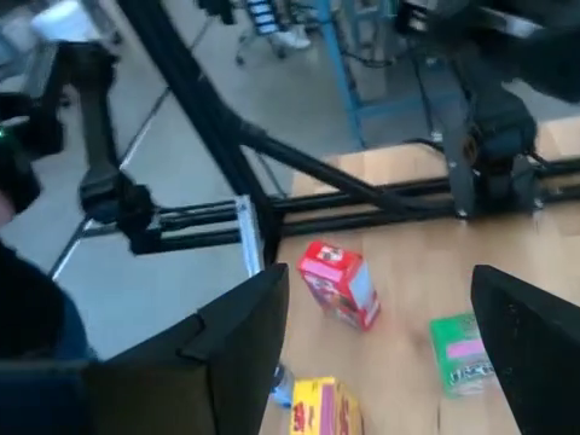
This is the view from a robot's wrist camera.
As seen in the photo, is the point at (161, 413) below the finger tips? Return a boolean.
true
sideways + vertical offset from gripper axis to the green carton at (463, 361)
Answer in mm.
97 millimetres right; 199 millimetres down
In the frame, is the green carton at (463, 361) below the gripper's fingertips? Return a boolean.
true
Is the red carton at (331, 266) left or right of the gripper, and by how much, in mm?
29 millimetres left
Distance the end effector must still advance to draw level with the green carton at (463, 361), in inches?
about 8 inches
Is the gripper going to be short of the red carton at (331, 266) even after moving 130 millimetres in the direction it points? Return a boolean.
true
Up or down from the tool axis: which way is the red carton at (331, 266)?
down
